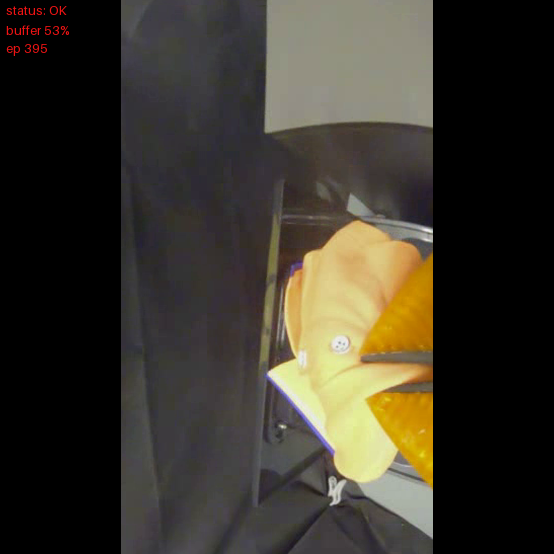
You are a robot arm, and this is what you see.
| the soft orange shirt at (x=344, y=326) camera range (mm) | 138 |
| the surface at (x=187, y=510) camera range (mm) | 593 |
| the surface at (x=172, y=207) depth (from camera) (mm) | 604 |
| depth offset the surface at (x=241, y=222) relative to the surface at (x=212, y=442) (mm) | 121 |
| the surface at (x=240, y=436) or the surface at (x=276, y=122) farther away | surface at (x=240, y=436) |
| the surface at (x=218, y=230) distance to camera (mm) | 733 |
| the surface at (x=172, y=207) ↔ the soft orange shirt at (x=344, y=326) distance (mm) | 559 |
